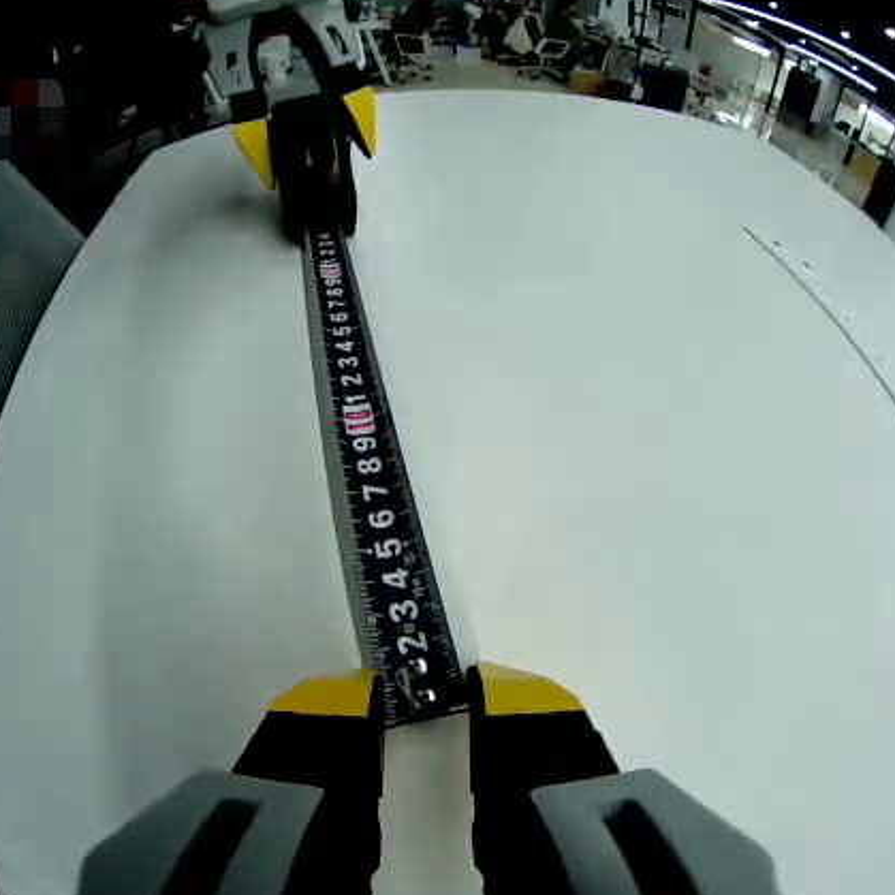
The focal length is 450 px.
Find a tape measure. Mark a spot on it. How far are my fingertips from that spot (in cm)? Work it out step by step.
Where the fingertips would meet: pixel (425, 664), depth ≈ 12.5 cm
Tape measure: pixel (387, 569), depth ≈ 13.1 cm
Forward = object depth − fingertip depth = 13.1 − 12.5 = 0.6 cm
Right of the fingertips ≈ -1.1 cm
Down from the fingertips ≈ -2.9 cm
Straight-line distance = √(forward² + right² + down²) = √(0.6² + (-1.1)² + (-2.9)²) = 3.2 cm
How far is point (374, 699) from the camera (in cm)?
9.1
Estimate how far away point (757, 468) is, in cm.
16.1
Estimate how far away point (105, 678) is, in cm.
12.3
